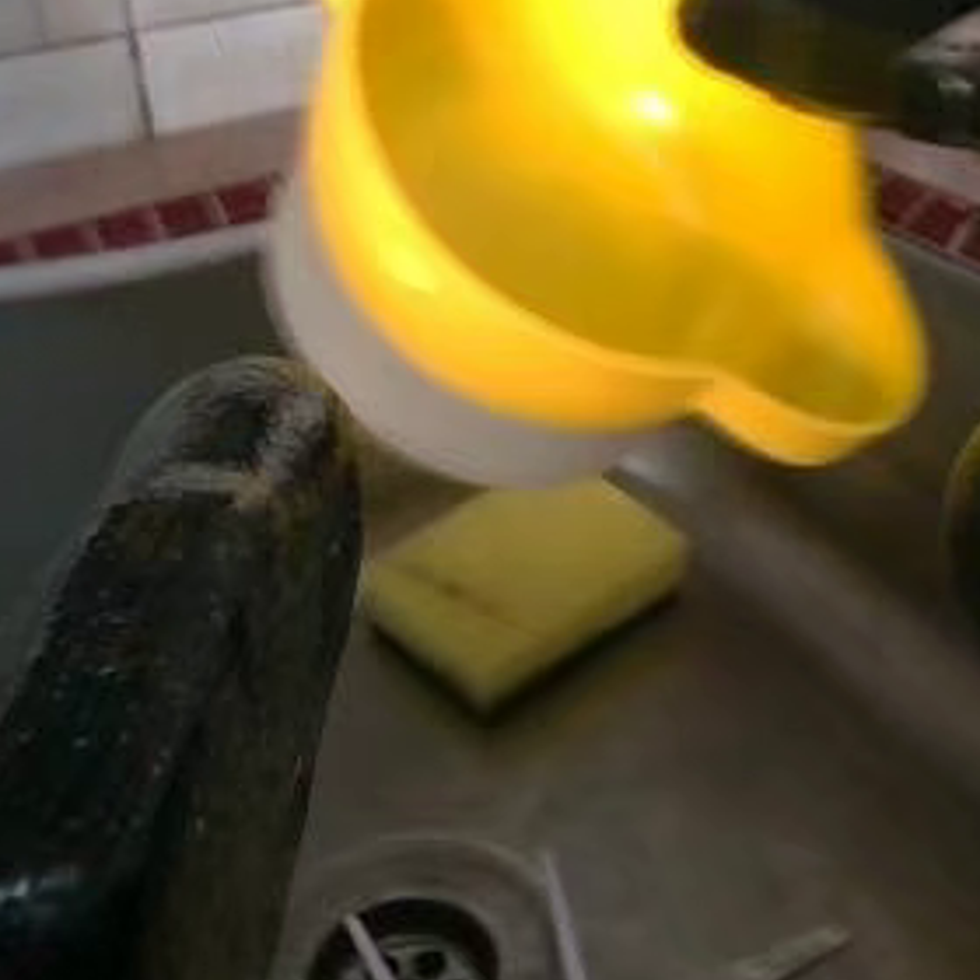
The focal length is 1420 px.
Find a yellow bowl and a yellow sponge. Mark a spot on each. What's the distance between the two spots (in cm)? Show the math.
Yellow bowl: pixel (547, 180), depth ≈ 28.0 cm
Yellow sponge: pixel (516, 586), depth ≈ 47.6 cm
Gap in the image plane ≈ 11.6 cm
Depth gap = 47.6 − 28.0 = 19.6 cm
Distance = √(gap in the image plane² + depth gap²) = √(11.6² + 19.6²) = 22.8 cm
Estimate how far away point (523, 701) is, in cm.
46.9
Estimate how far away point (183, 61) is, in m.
0.494
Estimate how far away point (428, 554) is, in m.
0.486
